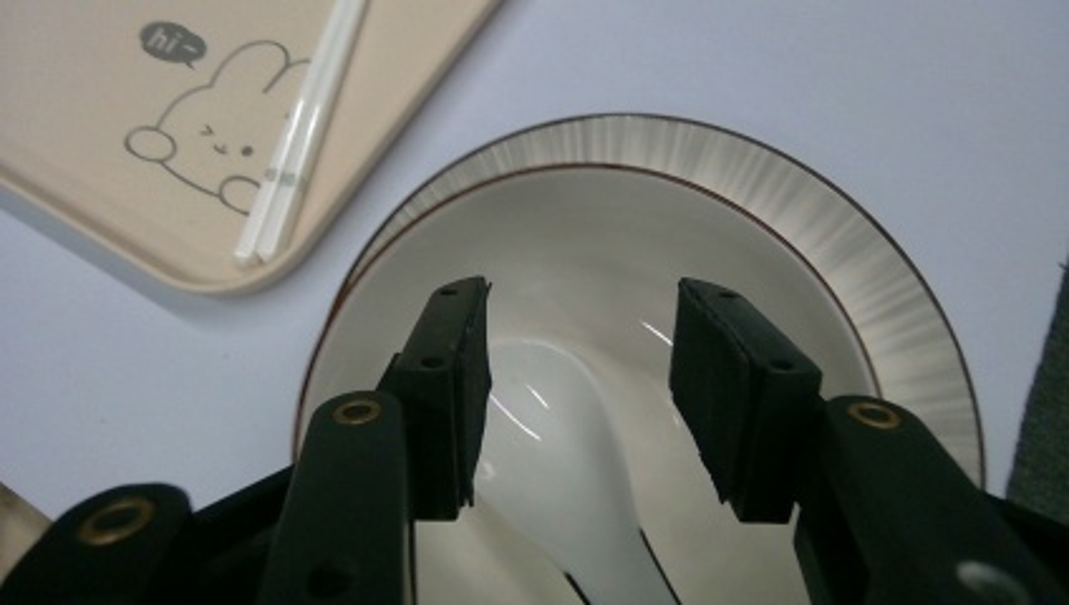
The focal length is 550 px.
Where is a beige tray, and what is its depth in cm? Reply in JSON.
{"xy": [102, 69], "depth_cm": 22.6}
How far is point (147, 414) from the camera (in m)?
0.18
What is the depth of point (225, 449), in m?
0.18
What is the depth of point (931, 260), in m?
0.20
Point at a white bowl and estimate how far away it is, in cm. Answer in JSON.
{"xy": [603, 207], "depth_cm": 18.3}
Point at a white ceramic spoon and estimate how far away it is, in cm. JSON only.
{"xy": [550, 477], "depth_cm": 17.1}
